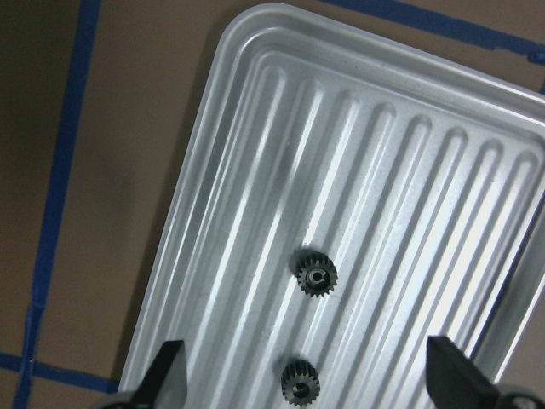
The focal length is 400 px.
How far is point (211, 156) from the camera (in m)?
0.208
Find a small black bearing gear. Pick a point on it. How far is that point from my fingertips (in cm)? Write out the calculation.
Where the fingertips would meet: pixel (303, 347), depth ≈ 16.0 cm
Small black bearing gear: pixel (300, 379), depth ≈ 21.9 cm
Forward = object depth - fingertip depth = 21.9 - 16.0 = 5.9 cm
Right of the fingertips ≈ 0.3 cm
Down from the fingertips ≈ 3.9 cm
Total distance = √(forward² + right² + down²) = √(5.9² + 0.3² + 3.9²) = 7.1 cm
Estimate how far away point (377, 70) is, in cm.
20.0
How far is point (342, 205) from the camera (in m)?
0.214
